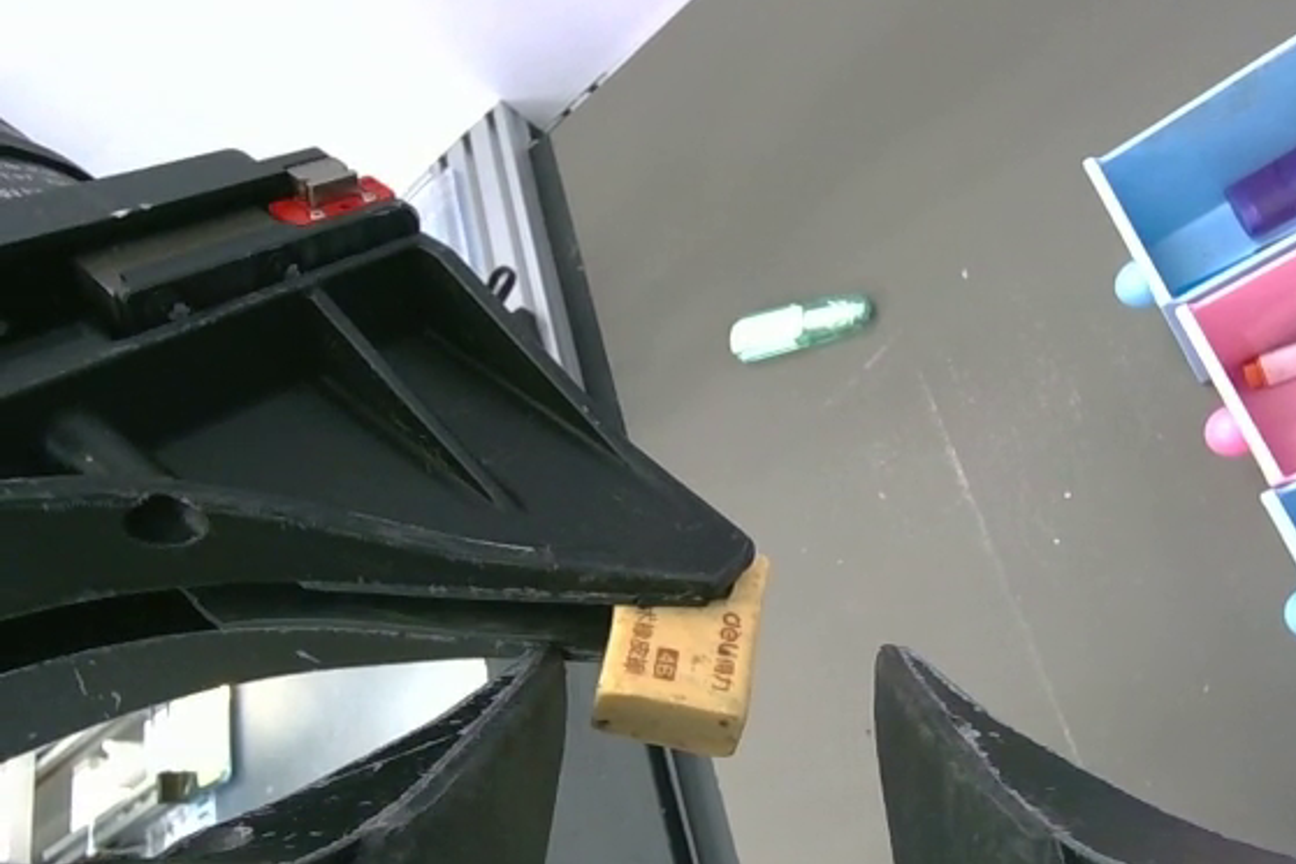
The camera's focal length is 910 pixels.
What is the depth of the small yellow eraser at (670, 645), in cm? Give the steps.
Actual span ≈ 2.2 cm
Edges: (610, 635), (754, 659)
Span in the image = √((754 − 610)² + (659 − 635)²) = 146 px
Depth = focal length × actual span / span in the image = 910 × 2.2 / 146 = 13.7 cm
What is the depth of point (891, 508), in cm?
46.0
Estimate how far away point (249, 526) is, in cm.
12.0
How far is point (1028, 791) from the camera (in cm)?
8.7
